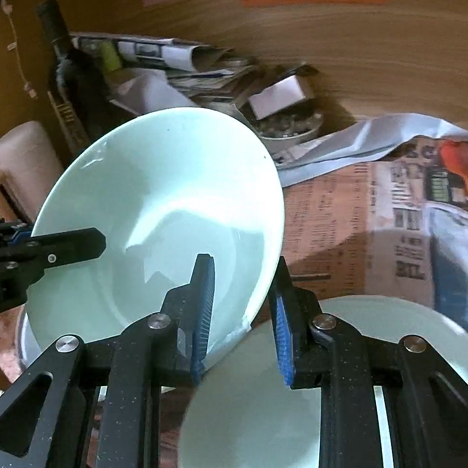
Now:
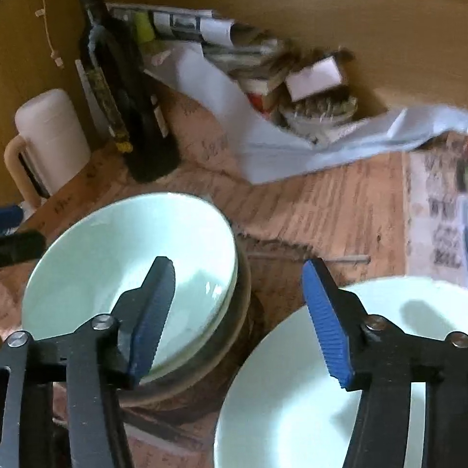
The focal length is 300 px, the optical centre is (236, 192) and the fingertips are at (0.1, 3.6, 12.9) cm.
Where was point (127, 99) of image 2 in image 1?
[97, 128]
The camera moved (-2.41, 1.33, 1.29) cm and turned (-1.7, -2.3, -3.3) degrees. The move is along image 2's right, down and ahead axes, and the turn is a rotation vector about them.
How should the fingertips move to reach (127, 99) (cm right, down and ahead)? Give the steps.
In image 1: (97, 128)
Lens distortion: too large to triangulate
Depth: about 31.1 cm
Right of the camera: about -12.3 cm
Down from the camera: about -10.5 cm
From the fingertips = (right, down, depth) - fingertips = (-12.3, -10.5, 31.1) - (0.1, 3.6, 12.9) = (-12.4, -14.1, 18.2) cm
Would the fingertips close on that exact spot? no
